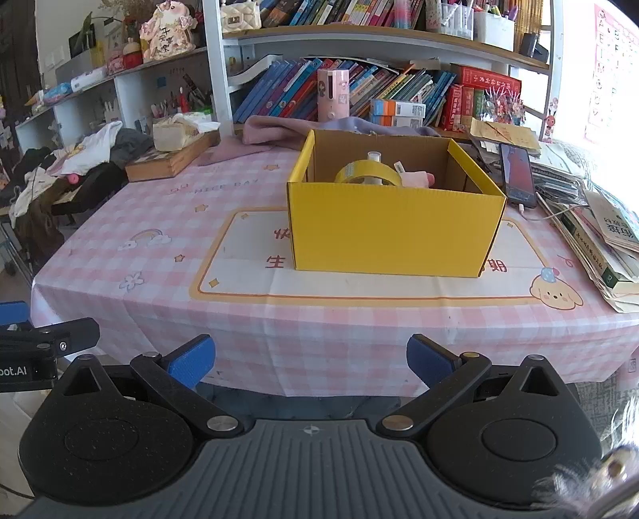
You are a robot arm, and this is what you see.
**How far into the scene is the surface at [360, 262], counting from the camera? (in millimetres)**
~350 mm.

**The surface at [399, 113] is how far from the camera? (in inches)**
~27.6 in.

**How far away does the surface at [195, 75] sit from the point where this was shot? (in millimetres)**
~892 mm.

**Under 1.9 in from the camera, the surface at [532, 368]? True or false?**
False.

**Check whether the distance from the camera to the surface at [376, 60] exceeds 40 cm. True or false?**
True.

